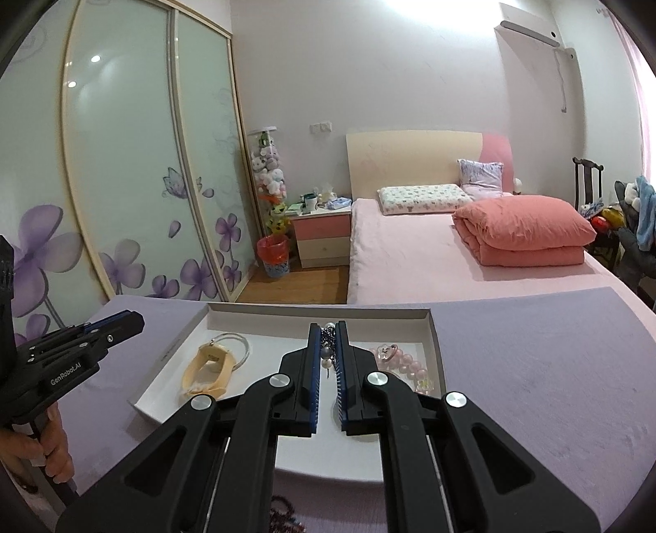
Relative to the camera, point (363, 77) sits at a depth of one hundred sixty-four centimetres.
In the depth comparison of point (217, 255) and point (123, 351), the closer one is point (123, 351).
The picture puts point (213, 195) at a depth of one hundred fifty-nine centimetres.
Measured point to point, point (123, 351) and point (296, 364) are forty-three centimetres apart.
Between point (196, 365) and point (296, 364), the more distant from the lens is point (196, 365).
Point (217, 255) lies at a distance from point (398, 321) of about one hundred fifty-seven centimetres.
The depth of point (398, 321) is thirty centimetres.
